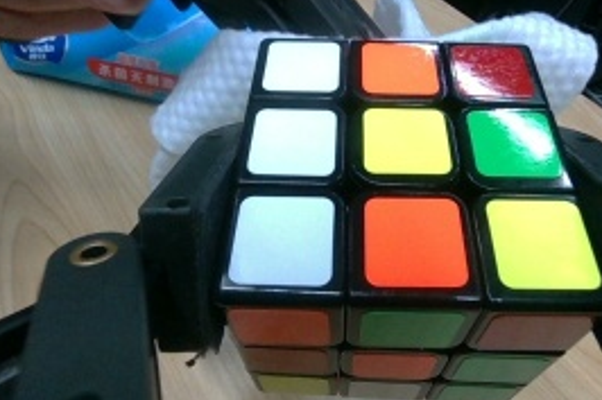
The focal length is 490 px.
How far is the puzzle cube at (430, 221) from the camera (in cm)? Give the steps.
Physical size ~ 4.9 cm
Edge pixels: (233, 211), (586, 229)
Apparent size = sqrt((586 - 233)**2 + (229 - 211)**2) = 353 px
Distance from the camera = focal length * physical size / apparent size = 490 * 4.9 / 353 = 6.8 cm
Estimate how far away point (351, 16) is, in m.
0.13
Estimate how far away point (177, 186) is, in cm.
6.4
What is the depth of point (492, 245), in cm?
6.5
